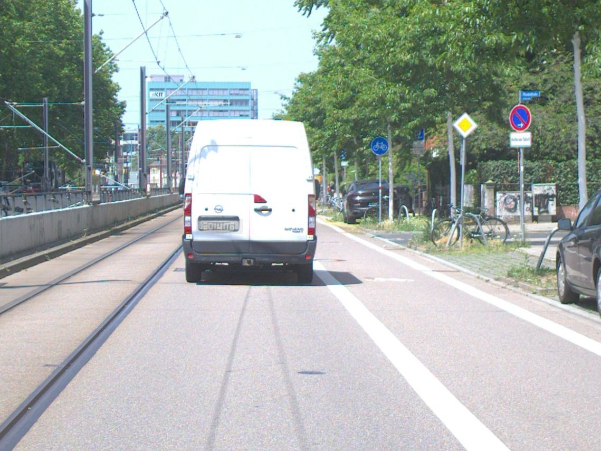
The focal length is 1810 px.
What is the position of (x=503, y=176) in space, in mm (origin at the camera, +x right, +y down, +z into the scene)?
(6837, -1638, 61071)

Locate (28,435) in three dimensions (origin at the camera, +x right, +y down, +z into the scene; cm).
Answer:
(-169, 130, 1120)

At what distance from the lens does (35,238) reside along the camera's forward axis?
3612 centimetres

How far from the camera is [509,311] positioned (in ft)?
73.3

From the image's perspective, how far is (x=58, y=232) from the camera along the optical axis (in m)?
40.2

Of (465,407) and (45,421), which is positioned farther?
(465,407)

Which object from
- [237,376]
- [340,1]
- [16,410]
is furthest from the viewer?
[340,1]

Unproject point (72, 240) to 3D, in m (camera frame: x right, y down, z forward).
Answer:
(-5.51, 0.36, 43.45)

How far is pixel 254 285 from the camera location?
27.2m

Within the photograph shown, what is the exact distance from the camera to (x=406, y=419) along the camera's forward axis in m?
12.0

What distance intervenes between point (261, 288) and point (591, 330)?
7.85m

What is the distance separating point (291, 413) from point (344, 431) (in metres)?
0.96

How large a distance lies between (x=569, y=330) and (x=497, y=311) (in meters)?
2.80

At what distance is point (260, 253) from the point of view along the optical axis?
2660cm

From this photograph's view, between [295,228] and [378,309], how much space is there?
4.38m

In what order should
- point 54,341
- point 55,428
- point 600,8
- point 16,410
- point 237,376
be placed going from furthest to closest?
point 600,8, point 54,341, point 237,376, point 16,410, point 55,428

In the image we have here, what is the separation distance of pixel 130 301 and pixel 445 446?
12968 millimetres

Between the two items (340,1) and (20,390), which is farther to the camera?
(340,1)

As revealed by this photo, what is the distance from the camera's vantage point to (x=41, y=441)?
10.8 m

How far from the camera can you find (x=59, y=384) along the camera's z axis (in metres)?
13.8

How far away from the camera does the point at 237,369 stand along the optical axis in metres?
15.0

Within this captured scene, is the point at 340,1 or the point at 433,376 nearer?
the point at 433,376

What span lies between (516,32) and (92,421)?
15.8 metres
